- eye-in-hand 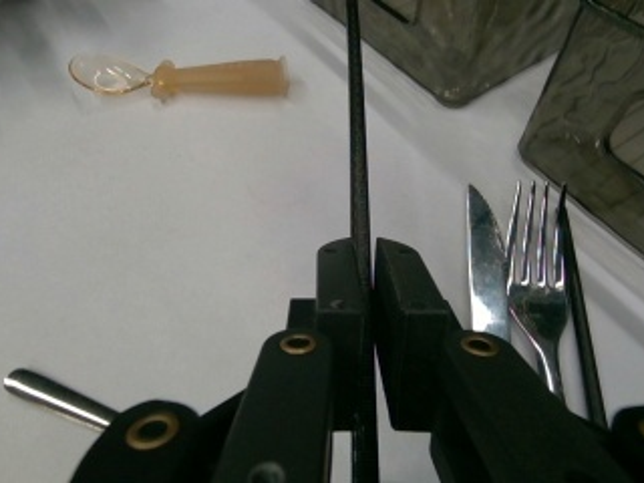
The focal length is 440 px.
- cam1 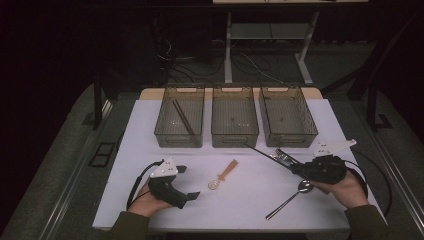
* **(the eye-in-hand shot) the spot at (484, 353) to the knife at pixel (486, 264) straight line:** 121 mm
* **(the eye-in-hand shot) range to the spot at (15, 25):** 317 mm
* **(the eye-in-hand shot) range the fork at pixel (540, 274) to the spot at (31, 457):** 206 mm
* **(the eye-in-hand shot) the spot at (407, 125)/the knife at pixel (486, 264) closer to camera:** the knife at pixel (486, 264)
